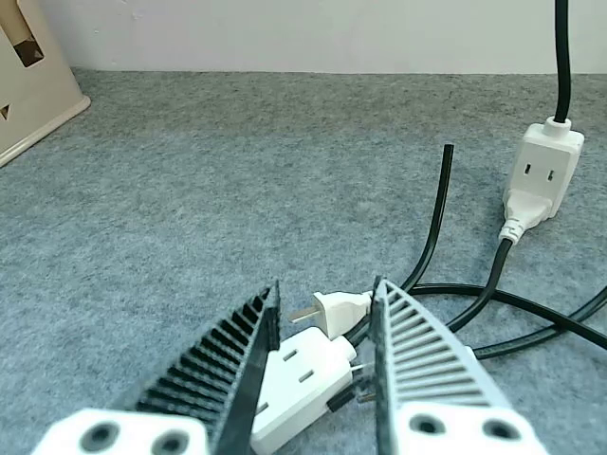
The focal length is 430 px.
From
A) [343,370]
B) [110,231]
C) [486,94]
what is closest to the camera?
[343,370]

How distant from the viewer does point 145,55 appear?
438mm

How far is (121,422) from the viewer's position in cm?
7.3

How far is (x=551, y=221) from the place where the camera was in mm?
242

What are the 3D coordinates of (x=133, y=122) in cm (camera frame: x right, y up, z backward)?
(-15.3, 9.4, -38.4)

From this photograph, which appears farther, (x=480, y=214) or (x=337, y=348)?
(x=480, y=214)

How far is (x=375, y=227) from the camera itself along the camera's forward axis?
254 mm

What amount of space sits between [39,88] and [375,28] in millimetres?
294

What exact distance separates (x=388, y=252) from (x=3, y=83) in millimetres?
334

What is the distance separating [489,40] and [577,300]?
0.800ft

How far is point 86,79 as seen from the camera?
0.469m

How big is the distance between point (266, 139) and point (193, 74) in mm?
162

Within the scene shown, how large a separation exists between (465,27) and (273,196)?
22.0cm

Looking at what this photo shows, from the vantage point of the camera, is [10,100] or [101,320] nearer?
[101,320]

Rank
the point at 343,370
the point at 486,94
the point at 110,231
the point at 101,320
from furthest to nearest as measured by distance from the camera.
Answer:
1. the point at 486,94
2. the point at 110,231
3. the point at 101,320
4. the point at 343,370

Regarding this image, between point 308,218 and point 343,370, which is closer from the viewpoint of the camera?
point 343,370

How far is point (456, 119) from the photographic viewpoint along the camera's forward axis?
0.327 metres

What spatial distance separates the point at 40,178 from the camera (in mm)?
334

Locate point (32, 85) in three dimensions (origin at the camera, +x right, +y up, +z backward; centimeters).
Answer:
(-23.1, 12.1, -36.5)

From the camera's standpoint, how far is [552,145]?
218 millimetres

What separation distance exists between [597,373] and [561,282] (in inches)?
1.92

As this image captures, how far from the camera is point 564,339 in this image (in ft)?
0.623

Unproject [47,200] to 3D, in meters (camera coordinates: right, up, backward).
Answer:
(-0.186, 0.020, -0.312)
